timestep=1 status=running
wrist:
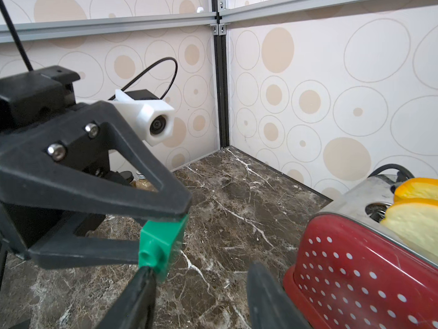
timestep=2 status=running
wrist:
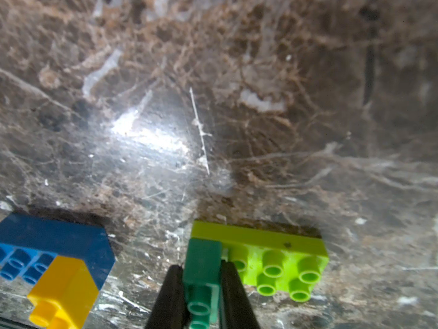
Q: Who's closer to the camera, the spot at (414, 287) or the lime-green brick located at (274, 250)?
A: The lime-green brick located at (274, 250).
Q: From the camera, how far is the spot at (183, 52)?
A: Approximately 6.5 cm.
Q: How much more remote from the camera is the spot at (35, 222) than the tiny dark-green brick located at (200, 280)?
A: Approximately 3.2 cm.
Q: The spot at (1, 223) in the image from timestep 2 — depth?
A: Approximately 11.3 cm.
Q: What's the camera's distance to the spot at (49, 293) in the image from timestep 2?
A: Approximately 8.8 cm.
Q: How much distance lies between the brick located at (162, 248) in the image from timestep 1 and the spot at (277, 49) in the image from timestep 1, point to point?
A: Approximately 60.6 cm.
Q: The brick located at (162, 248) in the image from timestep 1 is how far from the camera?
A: Approximately 9.1 cm.
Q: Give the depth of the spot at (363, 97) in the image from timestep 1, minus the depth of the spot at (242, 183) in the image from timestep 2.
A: 36.7 cm.
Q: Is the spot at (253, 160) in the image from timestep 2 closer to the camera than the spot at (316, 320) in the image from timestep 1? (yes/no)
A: Yes.
